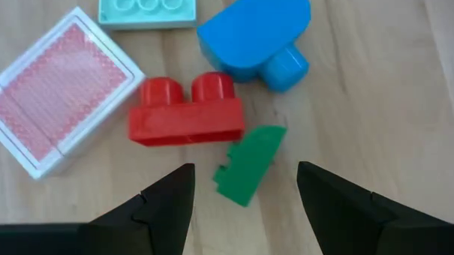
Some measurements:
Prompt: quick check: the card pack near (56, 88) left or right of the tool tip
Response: left

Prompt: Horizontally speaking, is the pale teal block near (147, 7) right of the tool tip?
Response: no

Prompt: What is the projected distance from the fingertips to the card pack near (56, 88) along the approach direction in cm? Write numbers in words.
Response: five centimetres

